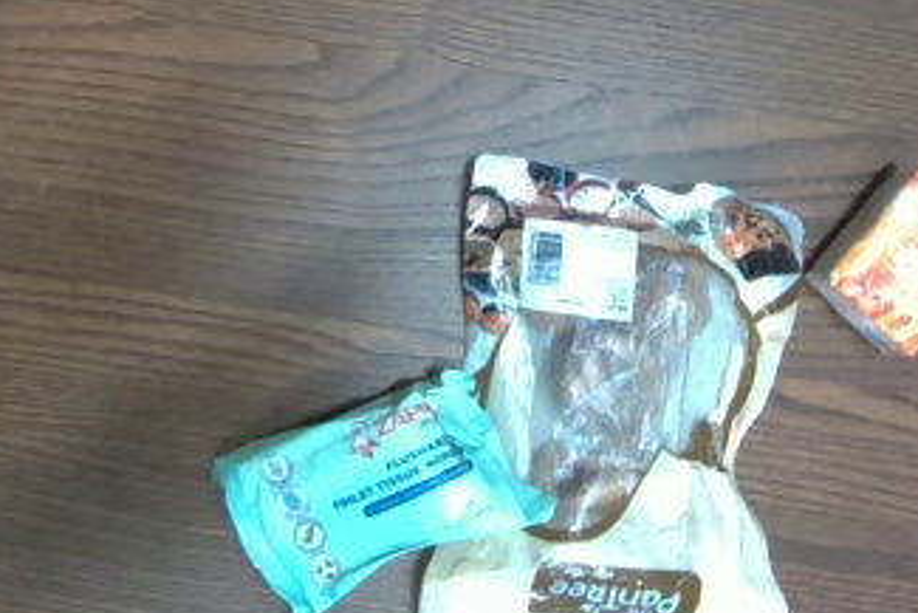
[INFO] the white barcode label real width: 0.048m
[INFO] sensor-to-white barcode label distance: 0.398m
